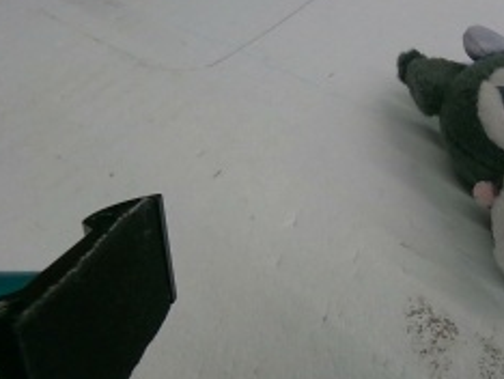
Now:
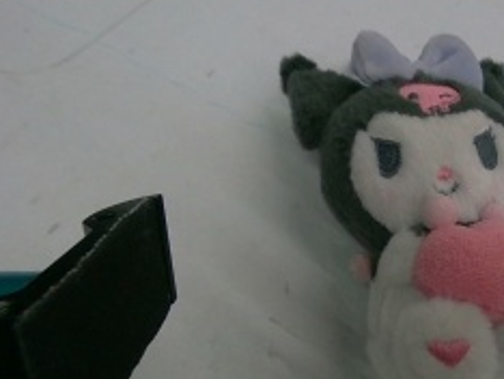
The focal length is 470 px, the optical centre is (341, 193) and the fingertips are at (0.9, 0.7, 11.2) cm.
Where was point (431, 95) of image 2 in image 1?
out of view
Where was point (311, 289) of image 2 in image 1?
[432, 225]
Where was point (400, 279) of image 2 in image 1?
out of view
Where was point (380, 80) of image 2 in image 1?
[492, 52]
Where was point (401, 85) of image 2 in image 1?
out of view
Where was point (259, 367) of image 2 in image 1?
[396, 278]
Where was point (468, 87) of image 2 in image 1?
out of view
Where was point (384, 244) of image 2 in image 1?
out of view
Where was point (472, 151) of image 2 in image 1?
out of view
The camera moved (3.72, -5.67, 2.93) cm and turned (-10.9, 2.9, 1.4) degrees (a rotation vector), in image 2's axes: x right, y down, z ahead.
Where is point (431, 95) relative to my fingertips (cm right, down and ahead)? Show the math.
Same point in image 1: out of view, so can't triangulate
Depth ≈ 14.2 cm
Right of the camera = (x - centre x) × depth / focal length = (431 - 341) × 14.2 / 470 = 2.7 cm
Down from the camera = (y - centre y) × depth / focal length = (95 - 193) × 14.2 / 470 = -3.0 cm
From the fingertips = (right, down, depth) - fingertips = (2.7, -3.0, 14.2) - (0.9, 0.7, 11.2) = (1.8, -3.7, 3.0) cm
Would closing now pinch that exact spot? no
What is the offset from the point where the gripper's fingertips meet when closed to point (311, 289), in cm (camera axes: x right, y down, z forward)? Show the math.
Same point in image 1: (432, 225)
Lens distortion: small
Without the rotation = (432, 225) rotated by (10.9, -2.9, -1.4) degrees = (408, 133)
Parallax in y = 133 - 289 = -156 px
Pixels from centre = 133 - 193 = -60 px
Depth = (focal length × move down - pixels from centre × move ahead) / parallax = (470 × (-5.67) - (-60) × 2.93) / (-156) = (-2664.9 - (-175.8)) / (-156) = -2489.1 / (-156) = 16.0 cm
Right of the camera = (x - centre x) × depth / focal length = (311 - 341) × 16.0 / 470 = -1.0 cm
Down from the camera = (y - centre y) × depth / focal length = (289 - 193) × 16.0 / 470 = 3.3 cm
From the fingertips = (right, down, depth) - fingertips = (-1.0, 3.3, 16.0) - (0.9, 0.7, 11.2) = (-1.9, 2.6, 4.8) cm
Would closing now pinch that exact spot? no
